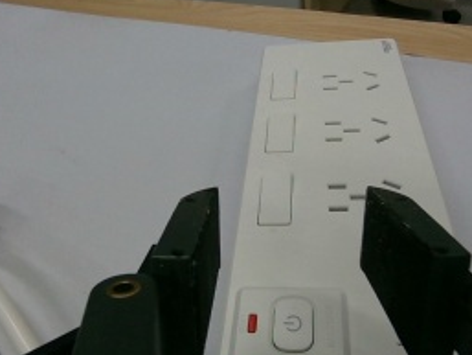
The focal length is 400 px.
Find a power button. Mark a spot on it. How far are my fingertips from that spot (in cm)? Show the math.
Where the fingertips would meet: pixel (289, 216), depth ≈ 11.2 cm
Power button: pixel (289, 324), depth ≈ 13.3 cm
Ahead = object depth − fingertip depth = 13.3 − 11.2 = 2.1 cm
Right of the fingertips ≈ 0.1 cm
Down from the fingertips ≈ 3.7 cm
Straight-line distance = √(ahead² + right² + down²) = √(2.1² + 0.1² + 3.7²) = 4.3 cm
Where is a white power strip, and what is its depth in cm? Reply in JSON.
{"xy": [329, 127], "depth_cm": 20.1}
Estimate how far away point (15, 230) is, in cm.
21.2
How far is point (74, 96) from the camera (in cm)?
30.0
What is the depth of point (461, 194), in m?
0.194
